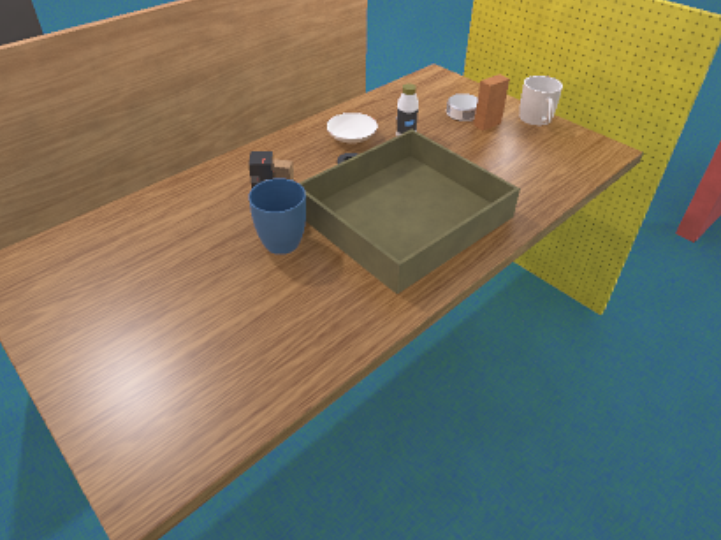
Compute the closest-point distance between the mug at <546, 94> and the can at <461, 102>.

9.2 centimetres

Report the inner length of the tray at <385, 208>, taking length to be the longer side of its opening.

30.2 centimetres

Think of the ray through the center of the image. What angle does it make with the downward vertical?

46°

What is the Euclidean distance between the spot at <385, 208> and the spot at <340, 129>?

31.3 centimetres

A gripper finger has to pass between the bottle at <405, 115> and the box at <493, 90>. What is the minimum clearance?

14.8 centimetres

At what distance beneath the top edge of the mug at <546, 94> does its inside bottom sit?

8.6 centimetres

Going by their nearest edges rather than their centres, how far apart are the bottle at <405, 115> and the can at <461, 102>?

11.4 centimetres

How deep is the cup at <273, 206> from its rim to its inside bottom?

10.7 centimetres

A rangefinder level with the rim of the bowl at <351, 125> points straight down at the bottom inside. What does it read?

2.7 centimetres

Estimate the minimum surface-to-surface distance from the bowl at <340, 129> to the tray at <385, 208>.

8.6 centimetres

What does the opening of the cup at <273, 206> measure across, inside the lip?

9.2 centimetres

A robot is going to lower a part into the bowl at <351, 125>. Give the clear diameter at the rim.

11.3 centimetres

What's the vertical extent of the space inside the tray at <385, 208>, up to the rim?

6.1 centimetres

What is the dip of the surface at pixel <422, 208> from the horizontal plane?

0°

